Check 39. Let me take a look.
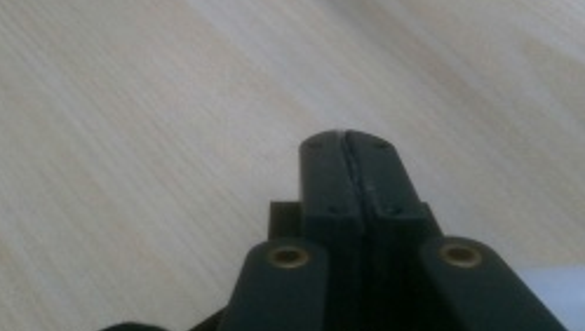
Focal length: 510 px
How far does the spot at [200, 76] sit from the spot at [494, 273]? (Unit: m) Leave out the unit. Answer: 0.105
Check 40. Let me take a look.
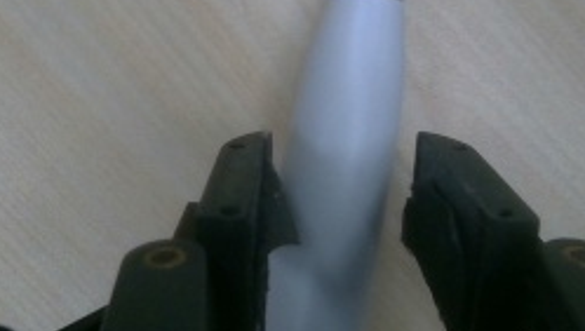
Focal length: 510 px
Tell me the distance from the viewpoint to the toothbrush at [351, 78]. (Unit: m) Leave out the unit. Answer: 0.095
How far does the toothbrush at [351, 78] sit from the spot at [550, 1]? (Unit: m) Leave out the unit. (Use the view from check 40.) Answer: 0.065
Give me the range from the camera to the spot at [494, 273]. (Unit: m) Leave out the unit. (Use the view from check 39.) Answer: 0.068
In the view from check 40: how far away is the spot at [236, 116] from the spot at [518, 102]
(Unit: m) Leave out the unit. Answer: 0.071
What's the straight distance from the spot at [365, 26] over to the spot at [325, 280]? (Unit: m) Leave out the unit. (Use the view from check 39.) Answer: 0.106
